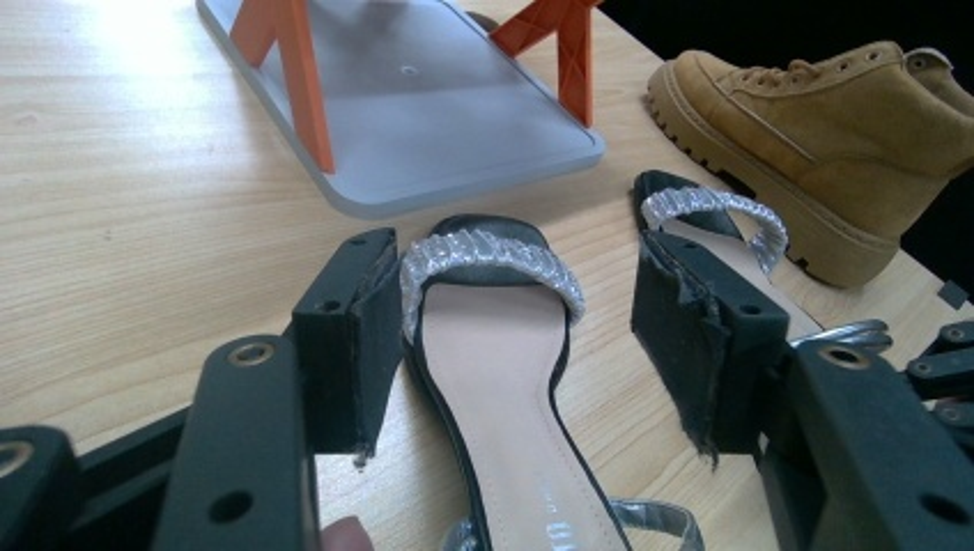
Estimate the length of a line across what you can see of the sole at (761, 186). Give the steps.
Real size ~ 26.1 cm
Edges: (647, 95), (874, 276)
Apparent size = sqrt((874 - 647)**2 + (276 - 95)**2) = 290 px
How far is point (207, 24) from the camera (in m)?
0.355
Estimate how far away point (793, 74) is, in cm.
39.2
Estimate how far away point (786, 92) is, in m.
0.394
